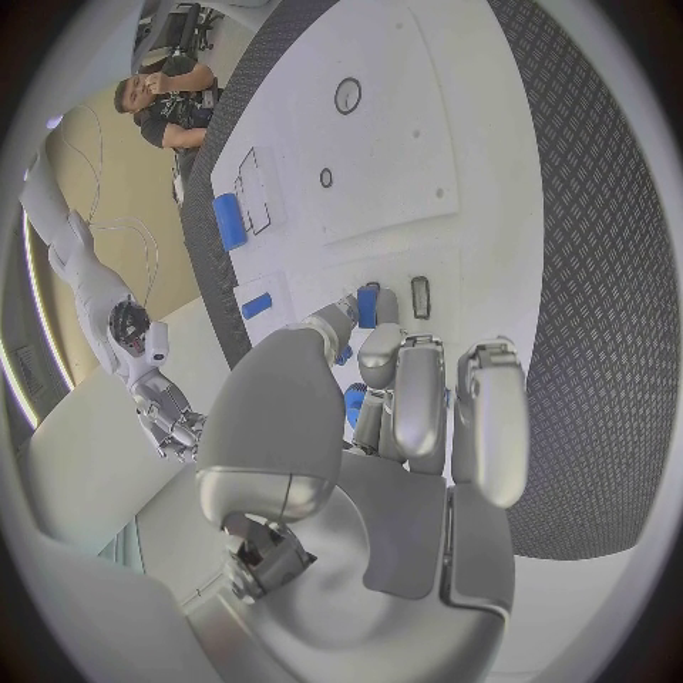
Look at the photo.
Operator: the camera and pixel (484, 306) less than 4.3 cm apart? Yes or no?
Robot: No.
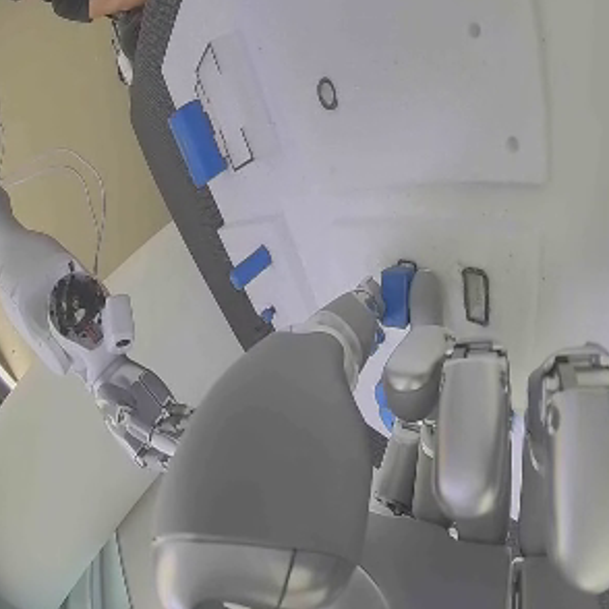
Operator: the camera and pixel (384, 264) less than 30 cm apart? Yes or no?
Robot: Yes.
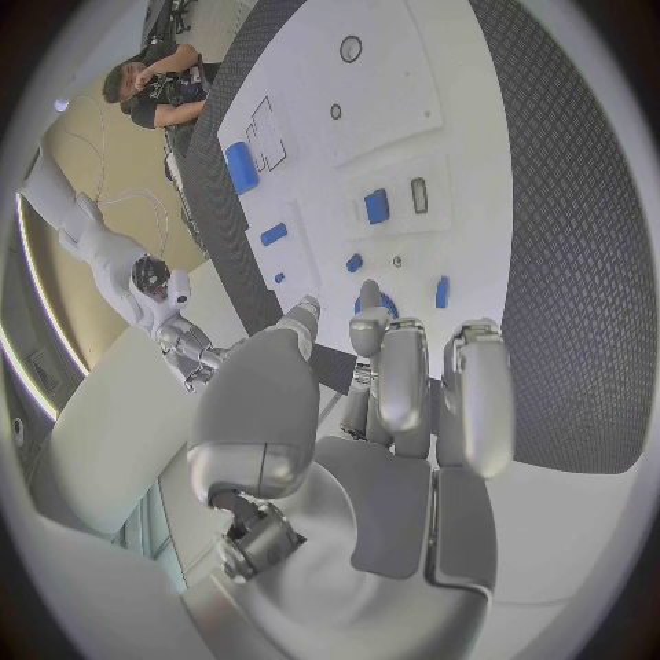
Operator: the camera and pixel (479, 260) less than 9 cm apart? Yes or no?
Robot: No.
